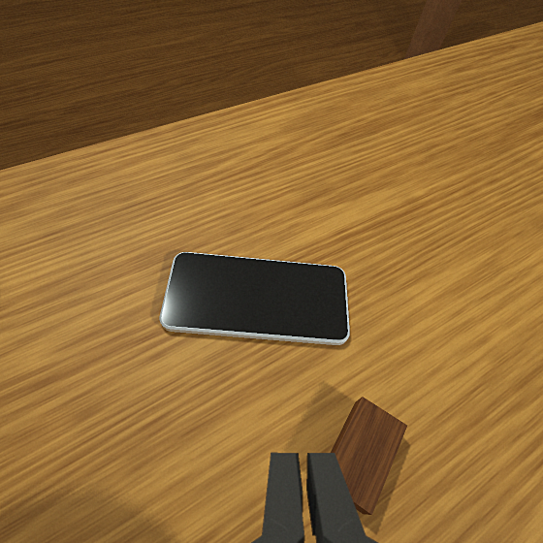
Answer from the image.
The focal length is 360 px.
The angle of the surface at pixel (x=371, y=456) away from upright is 90°.
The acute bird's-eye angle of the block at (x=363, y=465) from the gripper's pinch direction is 58°.
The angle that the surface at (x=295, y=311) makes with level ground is 0°.
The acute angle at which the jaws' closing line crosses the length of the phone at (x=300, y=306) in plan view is 3°.
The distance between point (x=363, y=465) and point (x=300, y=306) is 5 inches.
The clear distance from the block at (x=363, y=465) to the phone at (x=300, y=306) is 2 inches.
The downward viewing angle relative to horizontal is 57°.
